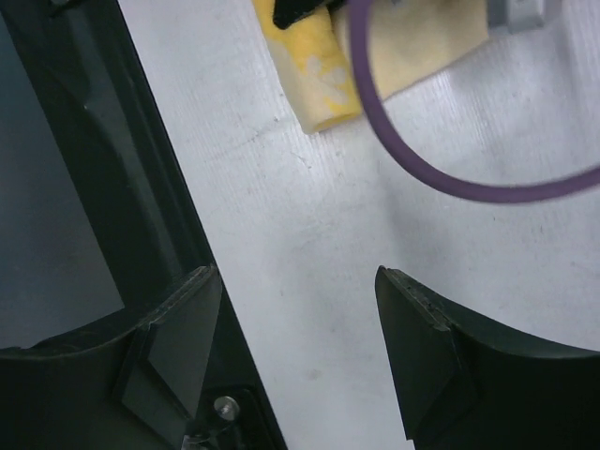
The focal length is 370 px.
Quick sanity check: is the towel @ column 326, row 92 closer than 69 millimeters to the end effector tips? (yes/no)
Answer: No.
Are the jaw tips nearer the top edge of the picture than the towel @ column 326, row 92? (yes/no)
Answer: No.
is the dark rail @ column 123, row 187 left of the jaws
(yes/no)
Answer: Yes.
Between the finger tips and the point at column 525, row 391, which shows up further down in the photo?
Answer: The point at column 525, row 391 is further down in the photo.
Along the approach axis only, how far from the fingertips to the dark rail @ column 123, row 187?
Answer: The dark rail @ column 123, row 187 is 19.2 centimeters ahead.
